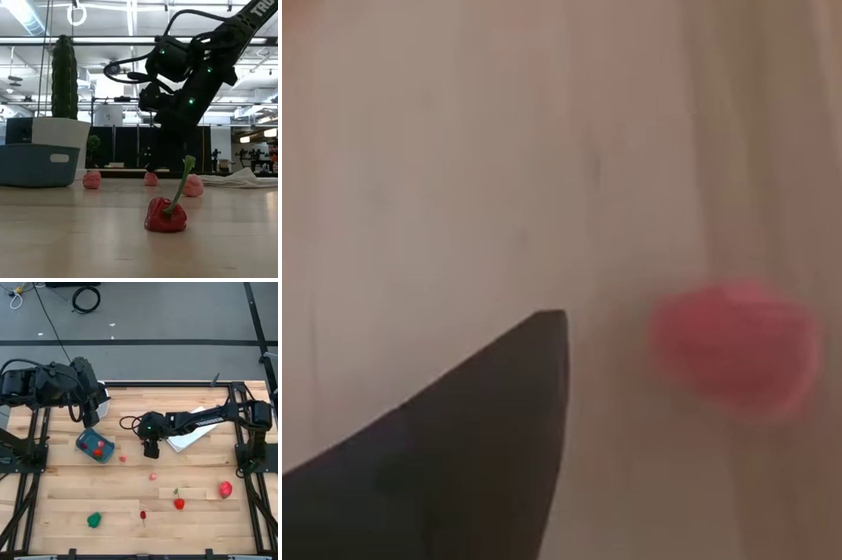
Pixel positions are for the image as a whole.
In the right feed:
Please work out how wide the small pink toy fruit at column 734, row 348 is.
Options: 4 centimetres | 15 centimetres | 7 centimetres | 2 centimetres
2 centimetres
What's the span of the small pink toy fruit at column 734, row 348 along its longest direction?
3 centimetres.
